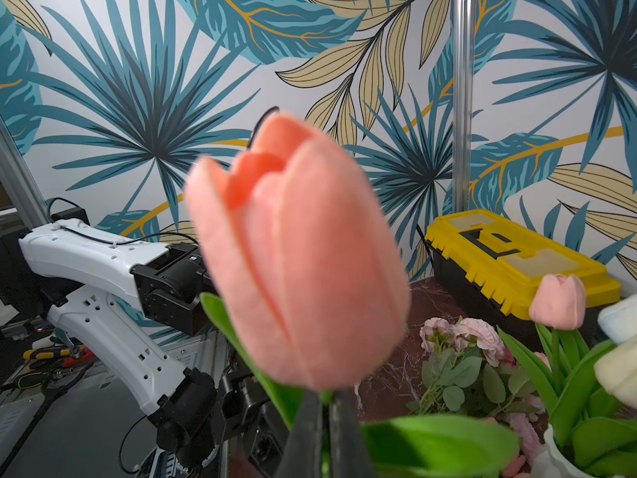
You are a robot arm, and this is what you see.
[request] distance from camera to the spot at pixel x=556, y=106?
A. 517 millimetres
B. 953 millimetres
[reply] A
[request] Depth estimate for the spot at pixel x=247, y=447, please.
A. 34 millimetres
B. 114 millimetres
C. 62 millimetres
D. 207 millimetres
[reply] D
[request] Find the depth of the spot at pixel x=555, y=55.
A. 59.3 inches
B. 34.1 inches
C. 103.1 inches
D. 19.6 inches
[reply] D
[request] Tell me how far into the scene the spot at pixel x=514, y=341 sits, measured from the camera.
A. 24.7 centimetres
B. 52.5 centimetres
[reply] A
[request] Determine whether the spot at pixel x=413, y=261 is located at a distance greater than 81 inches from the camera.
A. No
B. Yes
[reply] A
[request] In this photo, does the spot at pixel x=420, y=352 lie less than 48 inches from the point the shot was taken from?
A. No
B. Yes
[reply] B
